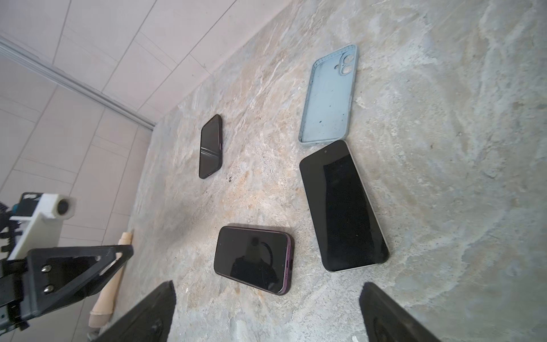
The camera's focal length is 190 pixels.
### Robot self-check: advance 40 cm in gripper direction; still short of the light blue phone case at (328, 97)? Answer yes or no.
no

### The bare silver-edged phone at (343, 207) — depth (centimetres)?
22.6 cm

### Which side of the fingers is the bare silver-edged phone at (343, 207) on, and how far over (centimetres)?
right by 9.6 cm

### Up or down in my own frame, to aim at the light blue phone case at (328, 97)?
up

### Do I correct left or right to get aligned with the light blue phone case at (328, 97)?
right

